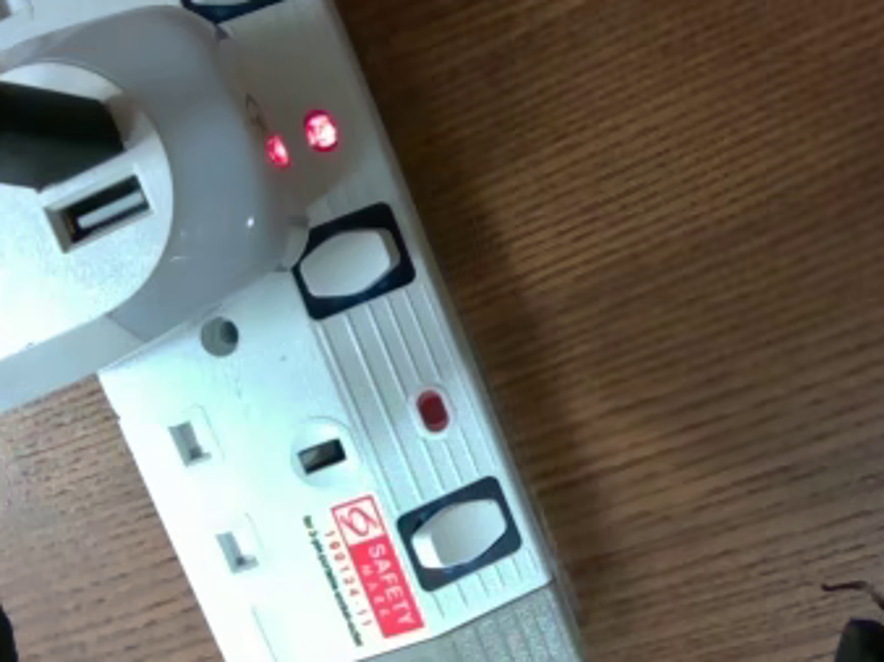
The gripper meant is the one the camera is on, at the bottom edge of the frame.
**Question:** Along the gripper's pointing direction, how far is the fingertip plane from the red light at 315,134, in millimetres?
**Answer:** 81 mm along the approach axis.

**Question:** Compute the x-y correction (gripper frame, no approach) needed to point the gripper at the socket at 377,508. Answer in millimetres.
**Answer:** You'd move 9 mm left and 21 mm down.

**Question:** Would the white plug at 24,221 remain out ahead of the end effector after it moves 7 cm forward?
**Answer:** No.

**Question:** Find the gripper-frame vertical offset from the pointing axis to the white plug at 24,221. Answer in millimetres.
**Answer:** It's 38 mm up in the gripper's frame.

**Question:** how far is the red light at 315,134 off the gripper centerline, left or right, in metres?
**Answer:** Approximately 0.020 m left.

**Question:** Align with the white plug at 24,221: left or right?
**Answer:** Going by the photo, left.

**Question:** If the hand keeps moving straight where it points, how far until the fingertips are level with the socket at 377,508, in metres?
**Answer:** About 0.058 m along the axis.

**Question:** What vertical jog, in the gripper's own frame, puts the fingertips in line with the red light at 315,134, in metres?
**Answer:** Move 0.043 m up.

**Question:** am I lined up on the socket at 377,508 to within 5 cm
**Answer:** Yes.

